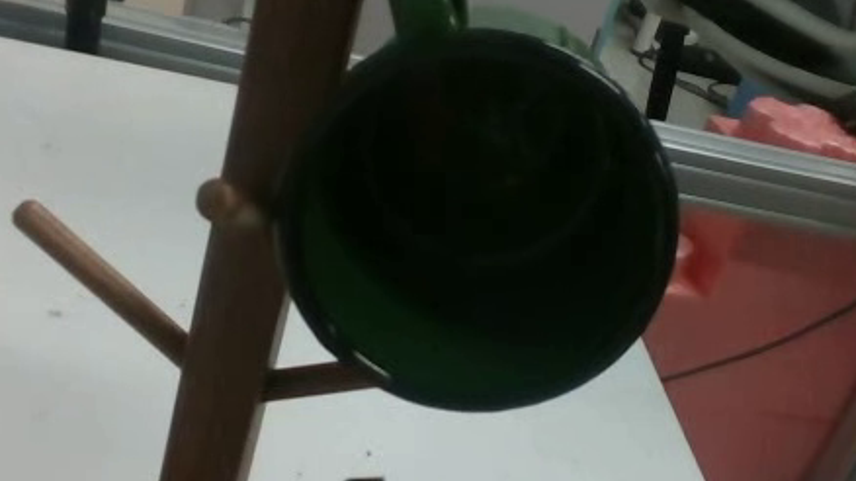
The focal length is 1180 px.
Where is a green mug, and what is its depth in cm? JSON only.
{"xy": [477, 204], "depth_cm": 35.4}
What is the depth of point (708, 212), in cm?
132.2
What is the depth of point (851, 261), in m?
1.325
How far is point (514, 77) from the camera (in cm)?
33.8
